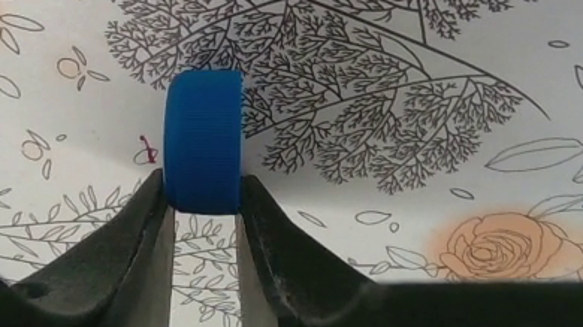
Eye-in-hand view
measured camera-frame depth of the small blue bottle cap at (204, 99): 12 centimeters
